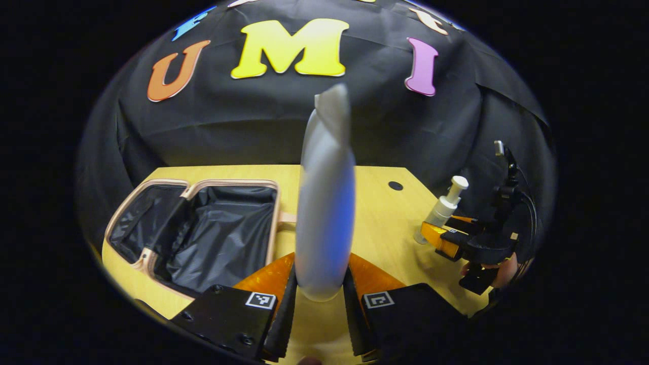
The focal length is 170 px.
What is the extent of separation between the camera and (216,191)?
32.1cm

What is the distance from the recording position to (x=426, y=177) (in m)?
0.66

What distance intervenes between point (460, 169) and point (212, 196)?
0.91 metres

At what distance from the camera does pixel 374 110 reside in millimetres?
462

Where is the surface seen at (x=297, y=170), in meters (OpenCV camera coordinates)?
(-0.088, -0.053, 0.526)

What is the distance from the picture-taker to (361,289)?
0.252ft

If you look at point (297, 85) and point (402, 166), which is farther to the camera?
point (402, 166)

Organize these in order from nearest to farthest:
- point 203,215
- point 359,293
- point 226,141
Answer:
point 359,293 < point 203,215 < point 226,141

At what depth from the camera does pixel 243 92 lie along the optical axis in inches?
14.39

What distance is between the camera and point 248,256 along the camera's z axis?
0.23 meters

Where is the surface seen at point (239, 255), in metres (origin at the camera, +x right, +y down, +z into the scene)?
(-0.147, 0.141, 0.226)

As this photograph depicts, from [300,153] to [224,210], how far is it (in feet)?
1.06

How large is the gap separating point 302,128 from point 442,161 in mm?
656

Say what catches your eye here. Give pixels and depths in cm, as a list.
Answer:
- suitcase (203, 233): 24.6 cm
- white tube (325, 213): 7.4 cm
- pale wooden table (385, 223): 34.8 cm

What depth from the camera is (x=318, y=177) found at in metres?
0.07

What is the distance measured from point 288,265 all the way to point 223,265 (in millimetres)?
187

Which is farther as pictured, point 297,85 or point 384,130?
point 384,130

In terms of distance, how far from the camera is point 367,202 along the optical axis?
0.41 meters
